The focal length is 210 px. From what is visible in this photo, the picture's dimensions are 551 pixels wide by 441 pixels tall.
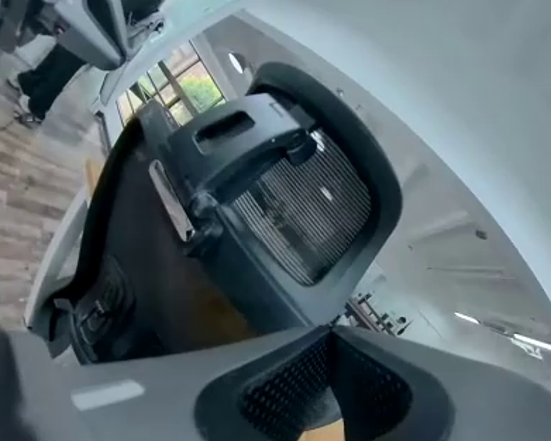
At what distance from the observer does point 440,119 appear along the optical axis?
1.199 m

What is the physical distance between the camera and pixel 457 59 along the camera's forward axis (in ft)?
3.687

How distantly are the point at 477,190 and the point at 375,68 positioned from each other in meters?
1.297

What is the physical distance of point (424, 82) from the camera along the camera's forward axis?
1.267m

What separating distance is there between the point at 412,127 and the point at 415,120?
0.074 m

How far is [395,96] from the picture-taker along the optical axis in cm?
134.0

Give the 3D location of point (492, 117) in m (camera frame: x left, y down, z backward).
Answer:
(-1.640, -0.851, -1.023)

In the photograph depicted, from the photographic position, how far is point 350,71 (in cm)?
150.0

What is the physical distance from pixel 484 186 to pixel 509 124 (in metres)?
0.651

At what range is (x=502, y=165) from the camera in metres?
0.988

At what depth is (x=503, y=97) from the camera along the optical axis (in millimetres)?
953

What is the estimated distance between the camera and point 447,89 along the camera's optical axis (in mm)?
1188

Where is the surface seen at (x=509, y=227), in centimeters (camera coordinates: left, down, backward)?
(-161.4, 4.8, -93.0)

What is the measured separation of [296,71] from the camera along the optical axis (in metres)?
0.206

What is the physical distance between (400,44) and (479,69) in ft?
2.423

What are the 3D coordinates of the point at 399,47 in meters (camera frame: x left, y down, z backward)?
(-1.002, -1.578, -1.368)

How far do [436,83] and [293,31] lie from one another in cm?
148.8
